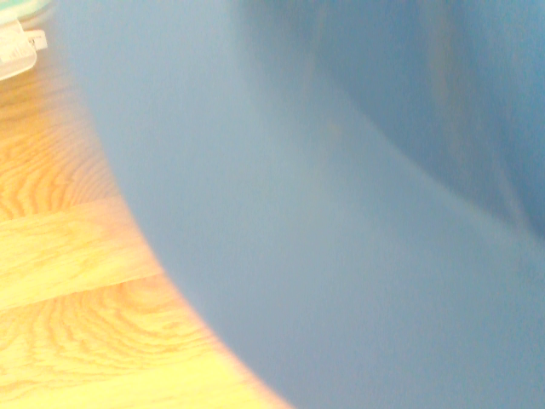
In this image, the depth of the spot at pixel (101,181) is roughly 30.7 centimeters.
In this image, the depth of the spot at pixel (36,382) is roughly 28.8 centimeters.
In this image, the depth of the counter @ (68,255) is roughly 30.0 centimeters.
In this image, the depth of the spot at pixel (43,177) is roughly 30.9 centimeters.
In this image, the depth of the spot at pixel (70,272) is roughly 29.8 centimeters.
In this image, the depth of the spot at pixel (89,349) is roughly 28.9 centimeters.
